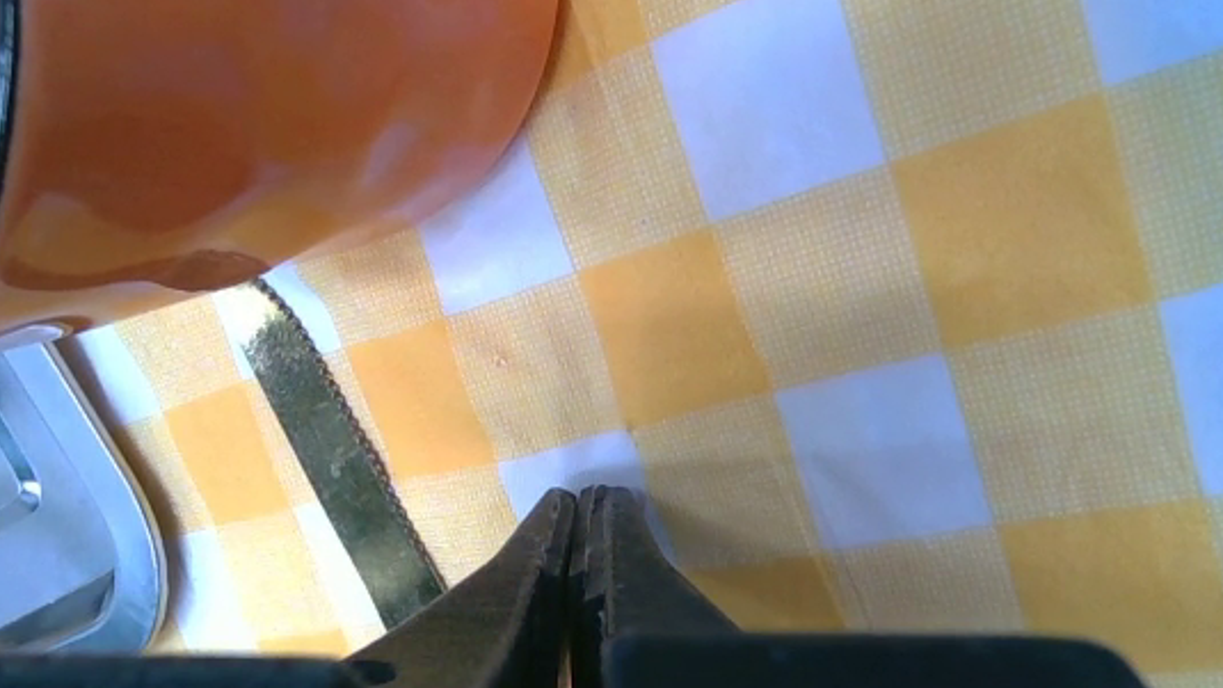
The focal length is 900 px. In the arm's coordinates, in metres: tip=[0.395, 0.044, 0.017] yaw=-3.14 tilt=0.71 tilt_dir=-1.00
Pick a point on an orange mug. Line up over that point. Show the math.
Orange mug: at (273, 51)
Where the gripper would land: (587, 495)
Error right in the image ≈ -0.001 m
Error up in the image ≈ 0.066 m
Image right, in the arm's axes = (cos(yaw), sin(yaw)) = (cos(-3.14), sin(-3.14)) = (-1.000, -0.002)
Image up, in the arm's axes = (-sin(yaw), cos(yaw)) = (0.002, -1.000)
Move = error right × image right + error up × image up = -0.001 × (-1.000, -0.002) + 0.066 × (0.002, -1.000) = (0.001, -0.066) m
Goal = tip + move = (0.395, 0.044) + (0.001, -0.066) = (0.396, -0.022) m
Length of the move = √(0.001² + (-0.066)²) = 0.066 m
Lined up before moving (within 0.02 m)? 0.066 ≥ 0.02, so no
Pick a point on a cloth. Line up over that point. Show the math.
Cloth: at (888, 245)
Where the gripper would land: (587, 495)
Error right in the image ≈ 0.045 m
Error up in the image ≈ 0.045 m
Image right, in the arm's axes = (cos(yaw), sin(yaw)) = (cos(-3.14), sin(-3.14)) = (-1.000, -0.002)
Image up, in the arm's axes = (-sin(yaw), cos(yaw)) = (0.002, -1.000)
Move = error right × image right + error up × image up = 0.045 × (-1.000, -0.002) + 0.045 × (0.002, -1.000) = (-0.045, -0.045) m
Goal = tip + move = (0.395, 0.044) + (-0.045, -0.045) = (0.350, -0.001) m
Length of the move = √((-0.045)² + (-0.045)²) = 0.064 m
Lined up before moving (within 0.02 m)? 0.064 ≥ 0.02, so no
